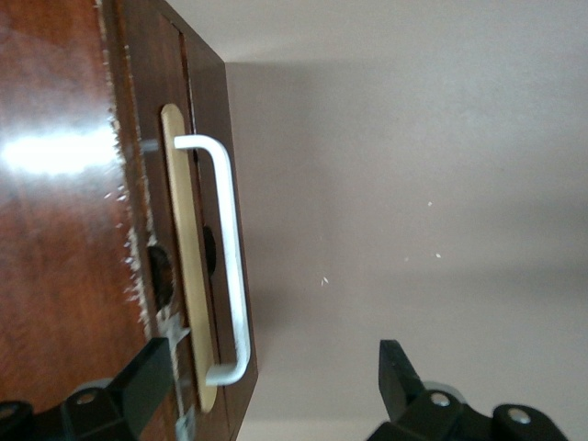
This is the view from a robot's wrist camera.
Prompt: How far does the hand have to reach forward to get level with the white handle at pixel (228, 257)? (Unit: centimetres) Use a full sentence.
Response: For the fingertips to be even with the white handle at pixel (228, 257), the arm must advance 6.5 cm.

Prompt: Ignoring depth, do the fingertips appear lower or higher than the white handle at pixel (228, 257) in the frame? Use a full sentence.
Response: In the frame, the fingertips appear lower than the white handle at pixel (228, 257).

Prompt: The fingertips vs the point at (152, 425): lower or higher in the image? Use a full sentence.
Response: The fingertips are higher in the image.

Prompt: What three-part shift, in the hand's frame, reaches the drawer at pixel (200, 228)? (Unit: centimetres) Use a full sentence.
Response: I can touch the drawer at pixel (200, 228) with my fingertips by moving 5.8 cm to the left, 5.2 cm up and 9.2 cm forward.

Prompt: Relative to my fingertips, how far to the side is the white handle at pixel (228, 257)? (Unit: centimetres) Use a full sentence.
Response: Taken left-right from the claw, the white handle at pixel (228, 257) is located 3.3 cm to the left.

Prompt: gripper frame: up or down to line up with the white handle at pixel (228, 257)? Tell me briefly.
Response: You'd move up.

